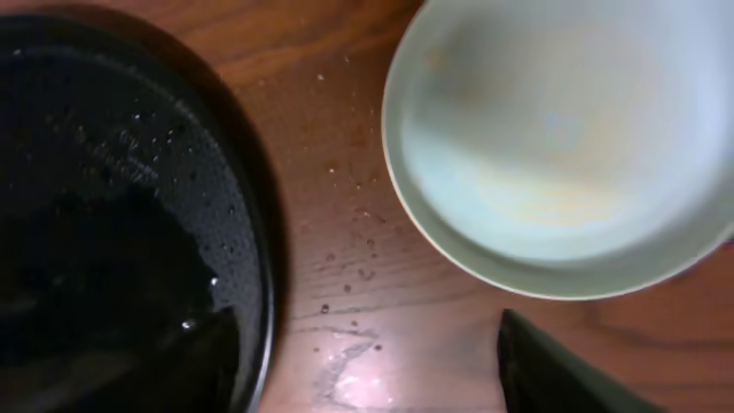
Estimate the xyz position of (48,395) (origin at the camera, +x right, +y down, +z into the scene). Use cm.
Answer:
(-23.4, 14.1, 27.5)

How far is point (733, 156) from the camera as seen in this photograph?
19.0cm

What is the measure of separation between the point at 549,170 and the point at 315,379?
0.640 feet

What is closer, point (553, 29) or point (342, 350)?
point (553, 29)

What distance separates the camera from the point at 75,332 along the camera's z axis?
269 millimetres

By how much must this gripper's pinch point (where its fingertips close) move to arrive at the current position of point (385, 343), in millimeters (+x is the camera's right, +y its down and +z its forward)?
(14, 53, 141)

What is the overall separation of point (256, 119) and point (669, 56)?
23.9cm

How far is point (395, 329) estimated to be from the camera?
0.767 feet

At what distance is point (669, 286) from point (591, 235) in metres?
0.052

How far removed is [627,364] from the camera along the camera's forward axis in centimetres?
21.2

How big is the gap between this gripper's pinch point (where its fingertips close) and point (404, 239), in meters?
0.139

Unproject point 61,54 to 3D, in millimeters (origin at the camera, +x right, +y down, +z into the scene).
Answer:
(-208, -104, 254)

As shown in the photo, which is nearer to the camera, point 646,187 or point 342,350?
point 646,187

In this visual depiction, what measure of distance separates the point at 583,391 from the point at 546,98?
7.20 inches

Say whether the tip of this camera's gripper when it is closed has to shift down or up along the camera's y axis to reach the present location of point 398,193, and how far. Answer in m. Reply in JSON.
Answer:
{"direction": "up", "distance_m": 0.041}

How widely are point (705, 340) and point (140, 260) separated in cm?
35.1

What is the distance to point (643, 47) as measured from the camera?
0.652 ft

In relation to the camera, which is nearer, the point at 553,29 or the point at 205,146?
the point at 553,29

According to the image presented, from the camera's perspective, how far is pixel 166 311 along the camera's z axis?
255 mm

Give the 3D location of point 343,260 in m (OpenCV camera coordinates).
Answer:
(-0.013, 0.036, 0.237)

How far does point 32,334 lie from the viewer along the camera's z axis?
275 millimetres

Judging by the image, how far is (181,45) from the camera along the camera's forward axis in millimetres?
248

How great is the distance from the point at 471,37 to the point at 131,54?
218 mm

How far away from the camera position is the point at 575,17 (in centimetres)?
20.4

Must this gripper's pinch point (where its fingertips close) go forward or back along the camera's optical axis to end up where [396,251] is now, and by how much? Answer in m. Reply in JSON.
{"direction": "forward", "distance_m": 0.137}
